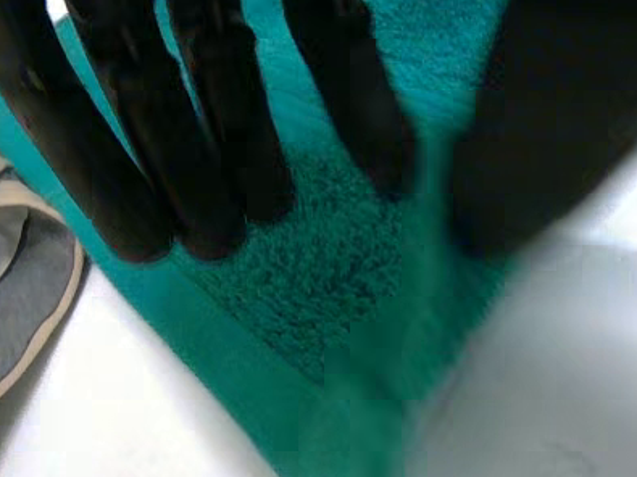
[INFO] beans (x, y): no beans in this image
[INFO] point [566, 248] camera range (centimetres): 12
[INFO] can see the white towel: no
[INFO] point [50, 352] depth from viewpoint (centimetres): 19
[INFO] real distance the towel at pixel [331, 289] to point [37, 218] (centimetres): 14
